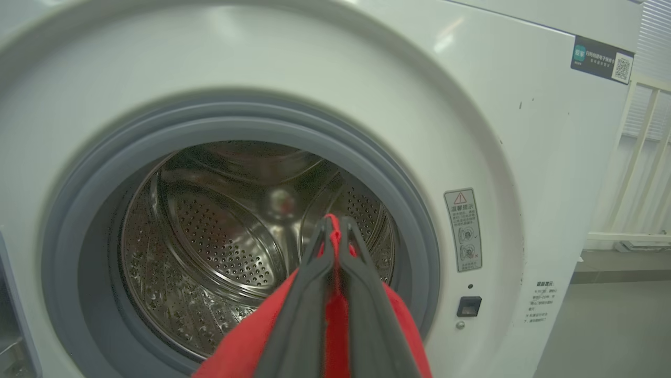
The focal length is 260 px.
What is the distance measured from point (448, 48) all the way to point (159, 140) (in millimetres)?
194

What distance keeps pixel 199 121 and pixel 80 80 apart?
7.8 centimetres

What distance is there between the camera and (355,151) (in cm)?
17.4

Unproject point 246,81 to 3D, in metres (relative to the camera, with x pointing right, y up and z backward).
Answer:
(-0.056, 0.065, -0.160)

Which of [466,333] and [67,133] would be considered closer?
[67,133]

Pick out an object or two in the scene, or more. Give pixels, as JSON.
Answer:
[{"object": "drum", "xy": [209, 235]}]

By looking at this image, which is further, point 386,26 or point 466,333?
point 466,333

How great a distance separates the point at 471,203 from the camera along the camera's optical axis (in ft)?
0.64

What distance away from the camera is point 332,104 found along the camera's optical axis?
0.17 m

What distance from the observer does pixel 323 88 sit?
0.17 m

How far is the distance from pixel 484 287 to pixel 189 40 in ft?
0.95

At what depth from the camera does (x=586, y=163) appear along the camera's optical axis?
182 mm

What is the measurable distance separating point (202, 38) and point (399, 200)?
168 millimetres

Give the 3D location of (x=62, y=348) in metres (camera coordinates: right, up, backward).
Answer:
(-0.223, -0.135, -0.191)

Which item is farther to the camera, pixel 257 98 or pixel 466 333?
pixel 466 333

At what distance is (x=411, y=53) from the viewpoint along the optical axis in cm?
15.8

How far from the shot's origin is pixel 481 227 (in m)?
0.20

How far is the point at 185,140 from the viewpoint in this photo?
0.17 metres
